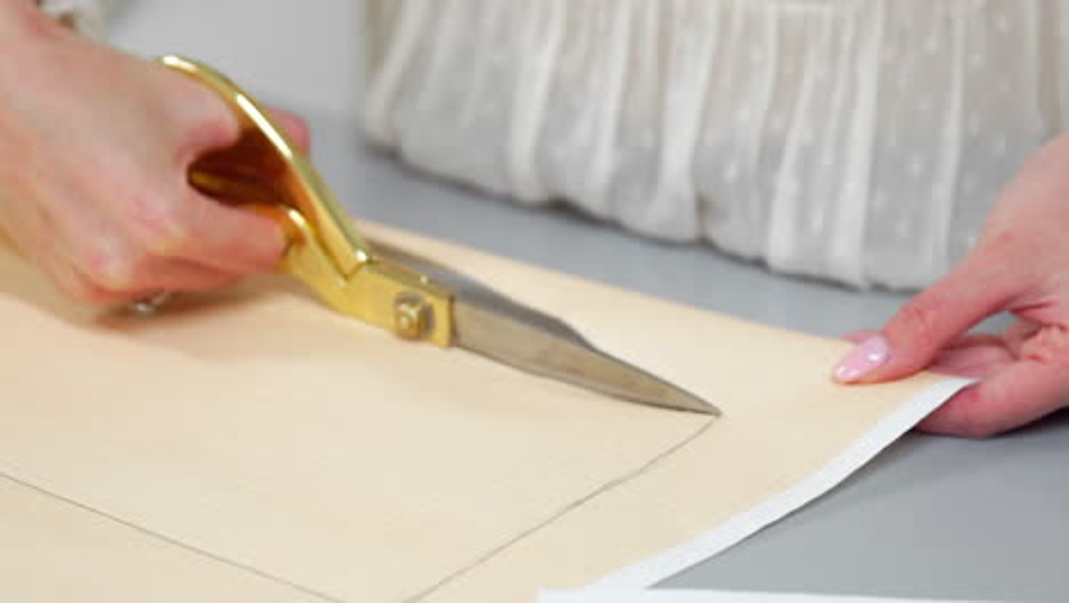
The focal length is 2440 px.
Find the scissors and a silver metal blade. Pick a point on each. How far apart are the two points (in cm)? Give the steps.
Scissors: pixel (396, 270), depth ≈ 79.2 cm
Silver metal blade: pixel (544, 341), depth ≈ 76.3 cm
Gap in the image plane ≈ 5.3 cm
Depth gap = 79.2 − 76.3 = 2.9 cm
Straight-line distance = √(gap in the image plane² + depth gap²) = √(5.3² + 2.9²) = 6.0 cm
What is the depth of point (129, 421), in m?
0.741
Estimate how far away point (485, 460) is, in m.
0.719
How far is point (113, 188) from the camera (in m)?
0.774
